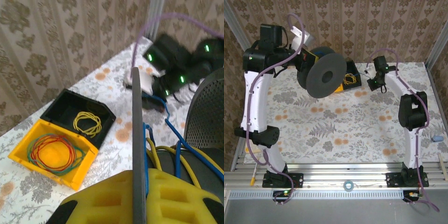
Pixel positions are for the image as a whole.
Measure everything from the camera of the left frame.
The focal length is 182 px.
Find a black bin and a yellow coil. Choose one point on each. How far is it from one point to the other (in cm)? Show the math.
Black bin: pixel (60, 105), depth ≈ 56.0 cm
Yellow coil: pixel (88, 122), depth ≈ 59.0 cm
Offset in the image plane ≈ 9.8 cm
Depth offset = 59.0 - 56.0 = 3.0 cm
Total distance = sqrt(offset in the image plane^2 + depth offset^2) = sqrt(9.8^2 + 3.0^2) = 10.2 cm
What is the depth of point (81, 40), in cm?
58.2
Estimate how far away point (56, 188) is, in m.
0.47
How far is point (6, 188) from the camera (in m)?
0.46
